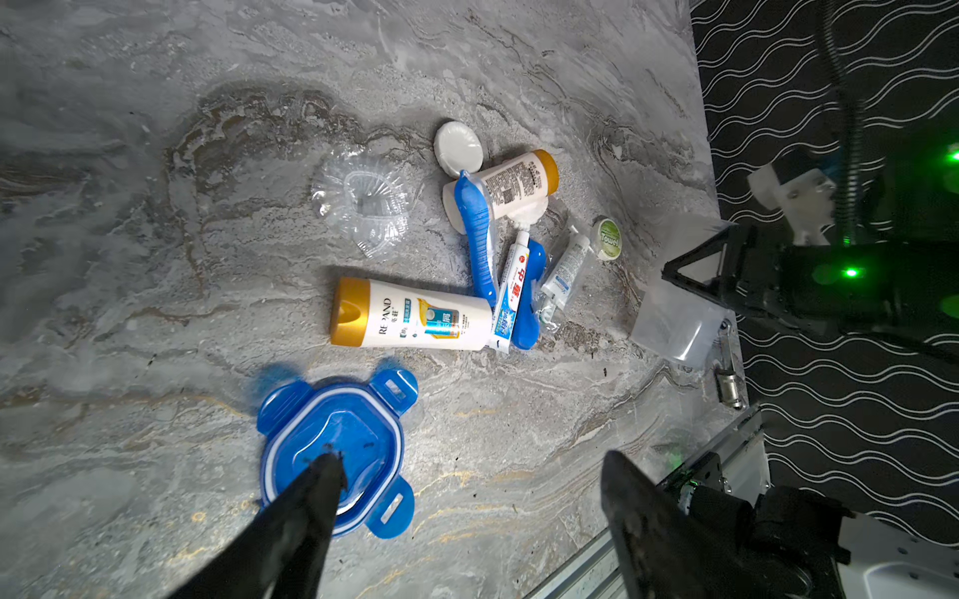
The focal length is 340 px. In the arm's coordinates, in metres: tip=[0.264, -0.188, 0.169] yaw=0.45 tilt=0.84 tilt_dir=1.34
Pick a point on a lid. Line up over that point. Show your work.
Lid: pixel (310, 415)
Where the gripper would land: (340, 396)
Error right in the picture ~ -0.016 m
Error up in the picture ~ -0.009 m
Picture right, in the arm's axes = (cos(yaw), sin(yaw)) = (cos(0.45), sin(0.45)) = (0.900, 0.435)
Picture up, in the arm's axes = (-sin(yaw), cos(yaw)) = (-0.435, 0.900)
Move = error right * picture right + error up * picture up = -0.016 * (0.900, 0.435) + (-0.009) * (-0.435, 0.900) = (-0.010, -0.015) m
Goal = tip + move = (0.264, -0.188) + (-0.010, -0.015) = (0.254, -0.203) m
Distance to move = sqrt((-0.010)**2 + (-0.015)**2) = 0.018 m
Lined up to begin with (within 0.02 m)? 0.018 < 0.02, so yes
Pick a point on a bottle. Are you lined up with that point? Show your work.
Bottle: pixel (415, 313)
Where the gripper would land: (340, 396)
Error right in the picture ~ 0.045 m
Error up in the picture ~ 0.052 m
Picture right, in the arm's axes = (cos(yaw), sin(yaw)) = (cos(0.45), sin(0.45)) = (0.900, 0.435)
Picture up, in the arm's axes = (-sin(yaw), cos(yaw)) = (-0.435, 0.900)
Move = error right * picture right + error up * picture up = 0.045 * (0.900, 0.435) + 0.052 * (-0.435, 0.900) = (0.018, 0.066) m
Goal = tip + move = (0.264, -0.188) + (0.018, 0.066) = (0.282, -0.122) m
Distance to move = sqrt(0.018**2 + 0.066**2) = 0.068 m
Lined up (within 0.02 m)? 0.068 >= 0.02, so no
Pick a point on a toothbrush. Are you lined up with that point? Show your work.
Toothbrush: pixel (480, 233)
Where the gripper would land: (340, 396)
Error right in the picture ~ 0.094 m
Error up in the picture ~ 0.111 m
Picture right, in the arm's axes = (cos(yaw), sin(yaw)) = (cos(0.45), sin(0.45)) = (0.900, 0.435)
Picture up, in the arm's axes = (-sin(yaw), cos(yaw)) = (-0.435, 0.900)
Move = error right * picture right + error up * picture up = 0.094 * (0.900, 0.435) + 0.111 * (-0.435, 0.900) = (0.036, 0.141) m
Goal = tip + move = (0.264, -0.188) + (0.036, 0.141) = (0.300, -0.047) m
Distance to move = sqrt(0.036**2 + 0.141**2) = 0.146 m
Lined up (within 0.02 m)? 0.146 >= 0.02, so no
